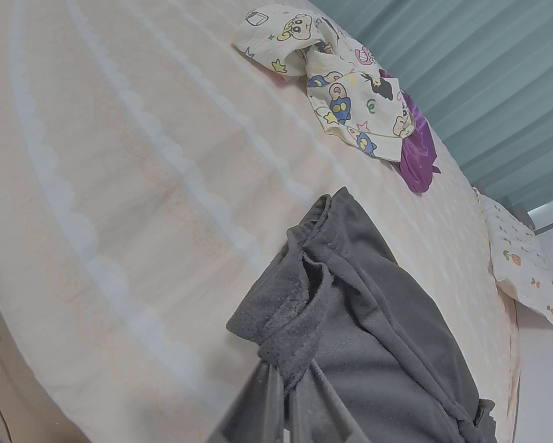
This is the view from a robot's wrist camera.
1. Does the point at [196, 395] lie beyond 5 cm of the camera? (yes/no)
yes
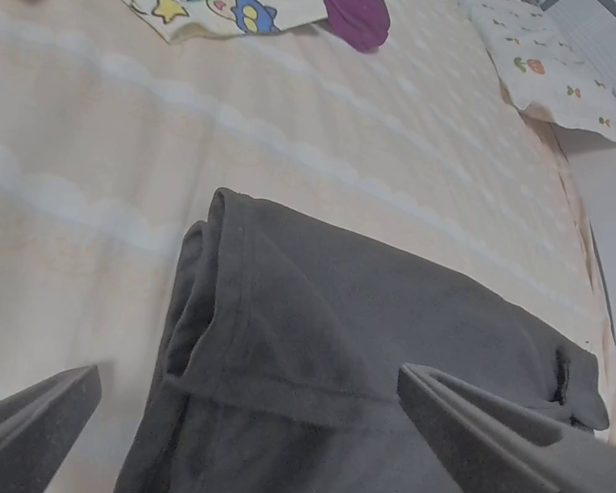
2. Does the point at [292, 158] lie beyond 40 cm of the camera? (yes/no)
no
